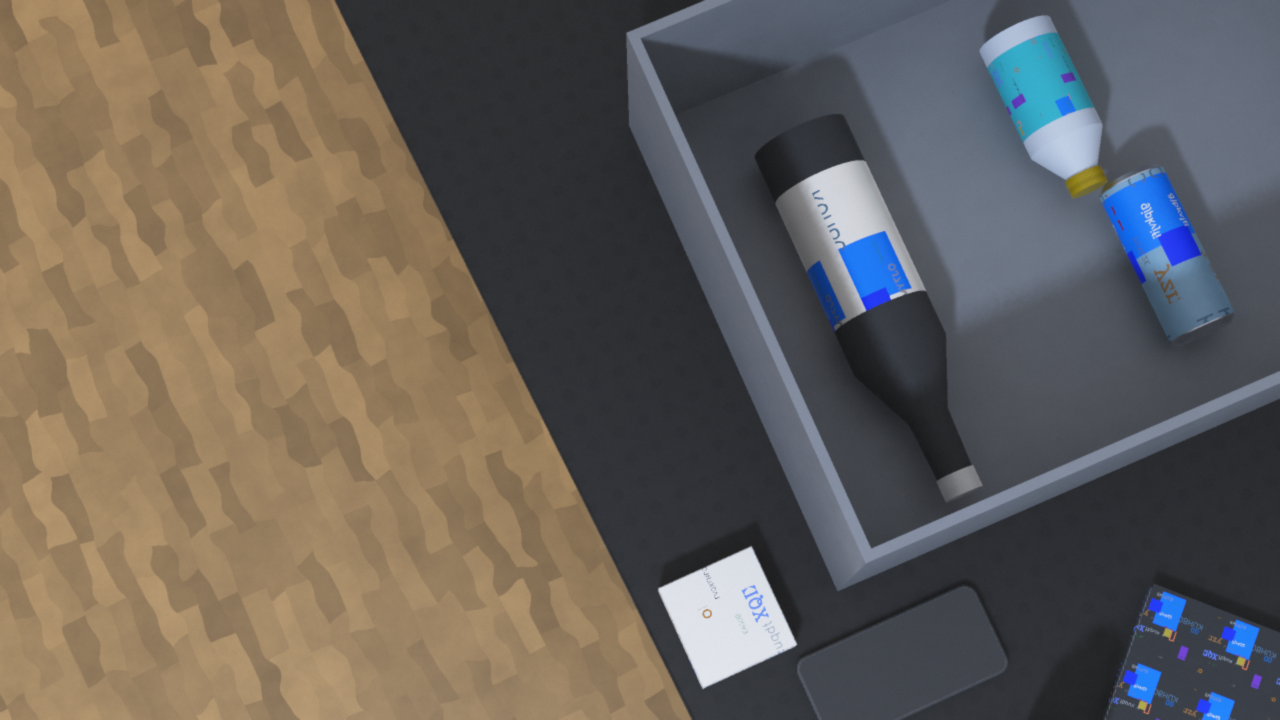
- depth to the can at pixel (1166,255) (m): 1.66
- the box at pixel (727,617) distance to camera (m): 1.63
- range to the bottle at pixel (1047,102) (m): 1.67
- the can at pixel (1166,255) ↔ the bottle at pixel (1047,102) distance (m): 0.15
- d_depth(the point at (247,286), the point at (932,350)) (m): 0.81
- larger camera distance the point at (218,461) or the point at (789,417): point at (218,461)
